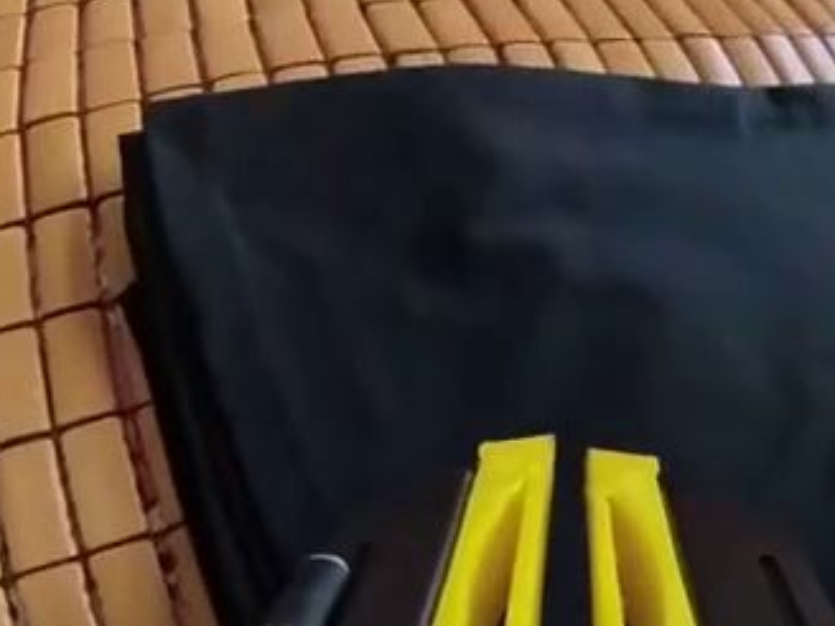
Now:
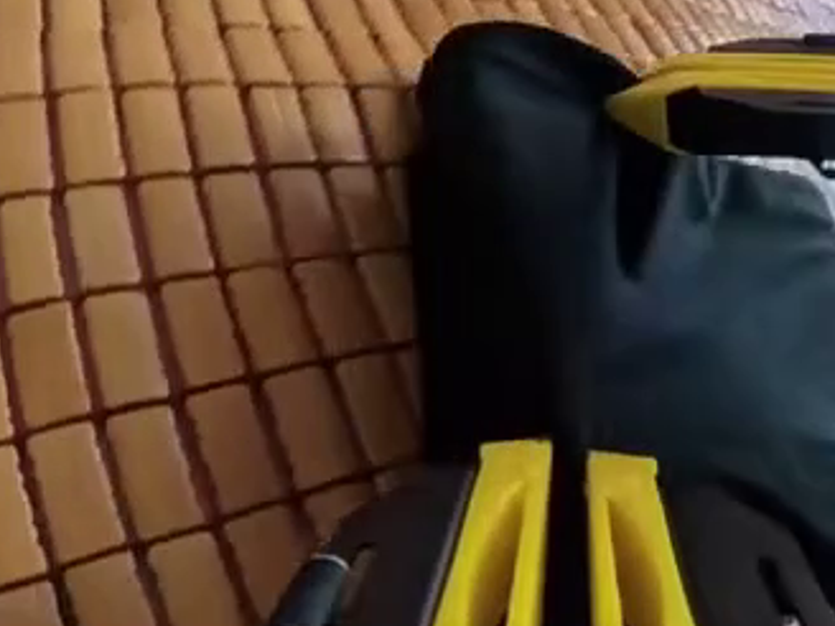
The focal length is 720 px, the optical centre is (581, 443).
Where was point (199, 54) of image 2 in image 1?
[345, 31]
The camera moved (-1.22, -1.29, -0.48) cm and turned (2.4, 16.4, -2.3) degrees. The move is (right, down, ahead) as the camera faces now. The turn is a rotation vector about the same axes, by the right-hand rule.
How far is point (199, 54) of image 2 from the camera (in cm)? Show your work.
Match in image 1: (345, 31)
Lens distortion: too large to triangulate
Estimated depth: about 23.7 cm
